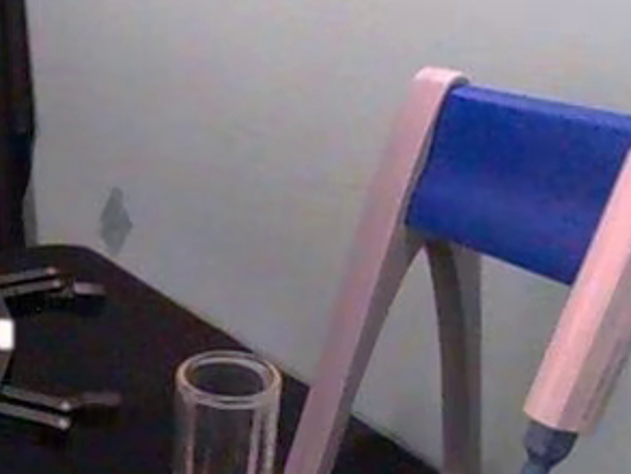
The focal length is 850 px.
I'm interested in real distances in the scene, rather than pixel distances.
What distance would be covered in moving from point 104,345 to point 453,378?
327 mm

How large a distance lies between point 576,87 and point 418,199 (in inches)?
5.12

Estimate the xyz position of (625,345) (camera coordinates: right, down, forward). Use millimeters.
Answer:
(108, 39, 318)

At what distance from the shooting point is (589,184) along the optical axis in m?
0.35

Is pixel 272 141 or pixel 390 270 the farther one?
pixel 272 141

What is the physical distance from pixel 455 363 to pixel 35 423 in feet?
0.77

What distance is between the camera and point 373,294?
41.4 cm

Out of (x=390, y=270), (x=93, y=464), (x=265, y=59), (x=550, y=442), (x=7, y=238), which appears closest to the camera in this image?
(x=550, y=442)

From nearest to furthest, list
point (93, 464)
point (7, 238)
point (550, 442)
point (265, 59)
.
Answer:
point (550, 442) → point (93, 464) → point (265, 59) → point (7, 238)

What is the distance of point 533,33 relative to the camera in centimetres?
49.6

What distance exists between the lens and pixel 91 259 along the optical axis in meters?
0.89

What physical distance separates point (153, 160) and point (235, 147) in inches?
5.19

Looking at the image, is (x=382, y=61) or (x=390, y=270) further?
(x=382, y=61)

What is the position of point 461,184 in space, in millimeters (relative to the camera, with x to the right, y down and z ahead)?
(64, -23, 395)

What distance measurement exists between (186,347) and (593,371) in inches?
17.80

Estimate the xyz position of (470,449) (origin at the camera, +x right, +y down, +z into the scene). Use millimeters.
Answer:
(91, 127, 520)

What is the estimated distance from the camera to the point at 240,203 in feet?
2.37

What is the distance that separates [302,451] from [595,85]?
0.800ft

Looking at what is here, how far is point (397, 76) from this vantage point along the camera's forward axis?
57.3 centimetres

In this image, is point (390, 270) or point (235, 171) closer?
point (390, 270)

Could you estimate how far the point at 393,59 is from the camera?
57.2 cm

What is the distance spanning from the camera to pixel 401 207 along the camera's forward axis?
410mm

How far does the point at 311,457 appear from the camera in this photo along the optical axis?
16.91 inches
